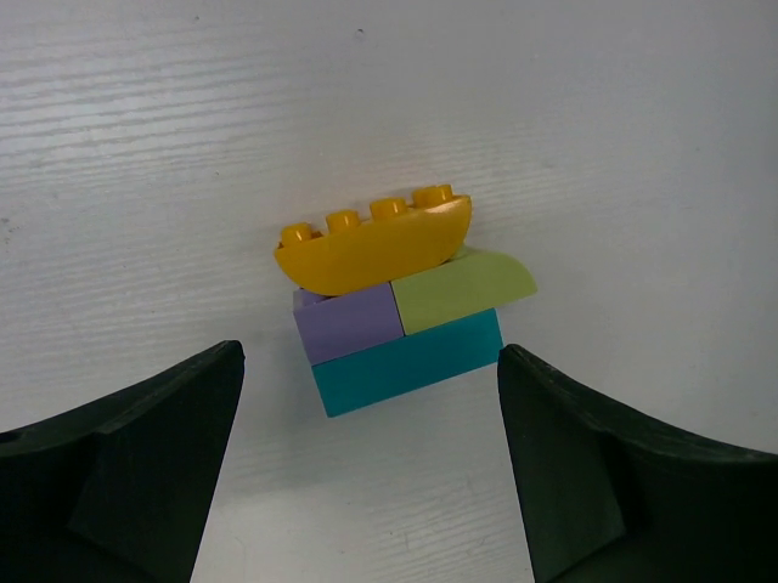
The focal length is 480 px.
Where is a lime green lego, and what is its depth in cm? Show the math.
Location: (477, 282)
Endpoints: (397, 304), (521, 263)
Size in the image = sqrt((521 - 397)^2 + (304 - 263)^2) = 131 px
Actual size: about 4.3 cm
Distance = focal length * actual size / size in the image = 480 * 4.3 / 131 = 15.8 cm
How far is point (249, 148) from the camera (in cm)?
16.1
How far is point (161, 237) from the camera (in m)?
0.161
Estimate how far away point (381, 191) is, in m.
0.172
